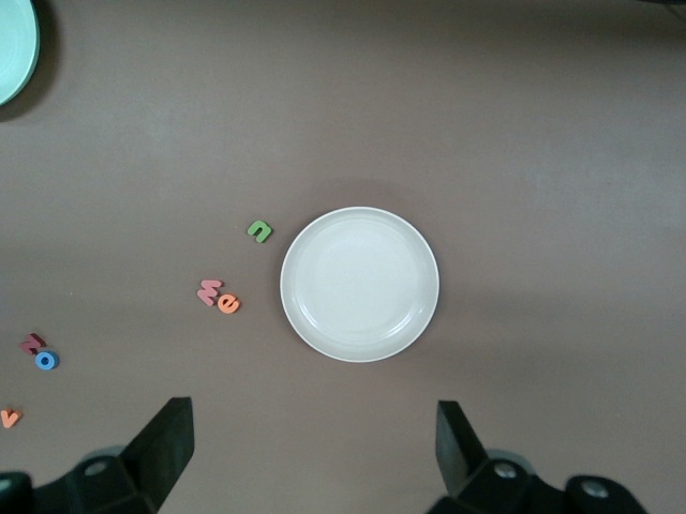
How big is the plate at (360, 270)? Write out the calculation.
Actual span ~ 19.8 cm
Edge pixels: (281, 284), (438, 284)
Apparent span = 438 - 281 = 157 px
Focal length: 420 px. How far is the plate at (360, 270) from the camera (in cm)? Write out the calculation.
Depth = focal length * actual span / apparent span = 420 * 19.8 / 157 = 53.0 cm
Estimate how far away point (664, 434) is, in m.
0.569
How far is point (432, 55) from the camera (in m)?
0.504
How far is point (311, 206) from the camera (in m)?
0.529
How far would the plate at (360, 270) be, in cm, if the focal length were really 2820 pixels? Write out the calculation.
Depth = focal length * actual span / apparent span = 2820 * 19.8 / 157 = 355.6 cm
